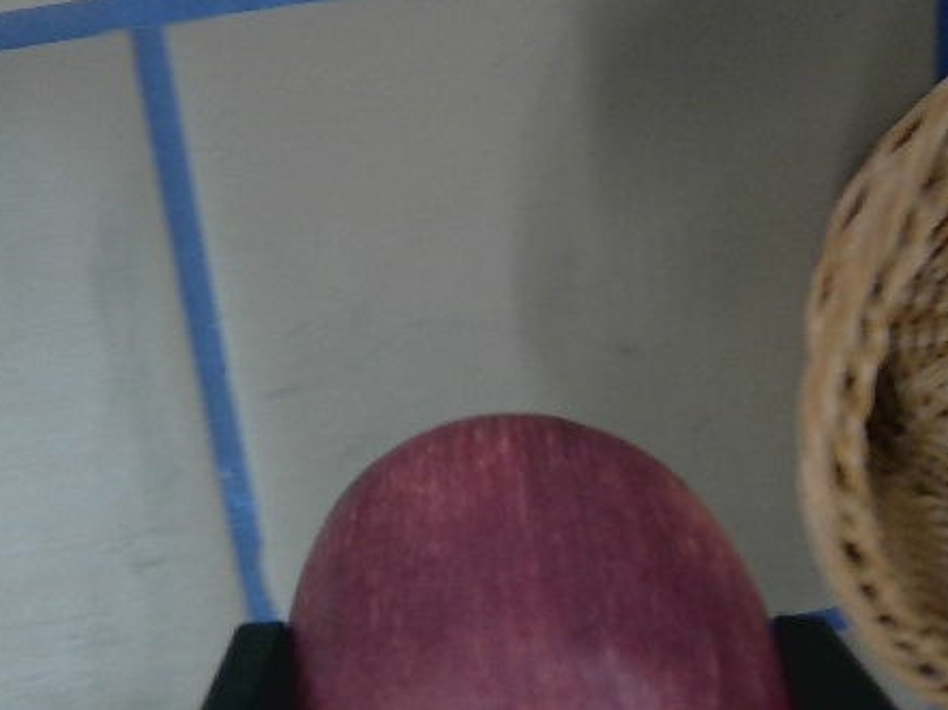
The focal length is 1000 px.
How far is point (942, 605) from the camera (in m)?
0.307
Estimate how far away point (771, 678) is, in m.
0.131
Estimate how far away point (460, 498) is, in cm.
14.2
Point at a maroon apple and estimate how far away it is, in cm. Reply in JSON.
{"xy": [530, 623], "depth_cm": 13.0}
